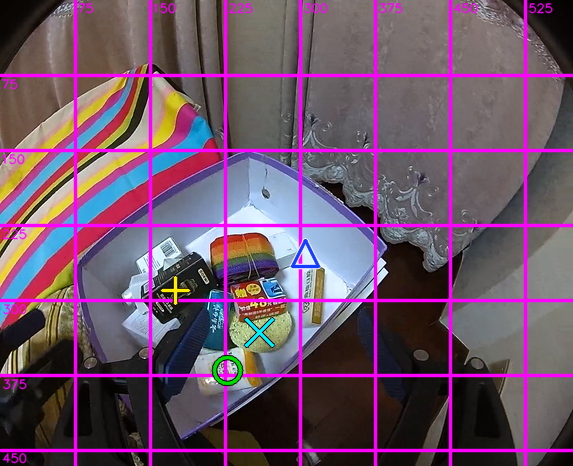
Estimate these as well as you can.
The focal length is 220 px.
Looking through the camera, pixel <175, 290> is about 20.6 cm away.
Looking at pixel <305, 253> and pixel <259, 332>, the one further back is pixel <305, 253>.
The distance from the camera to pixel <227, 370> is 20.4 cm.
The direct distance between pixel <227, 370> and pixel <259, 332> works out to 5.7 cm.
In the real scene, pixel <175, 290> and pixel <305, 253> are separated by 19.8 cm, point to point.
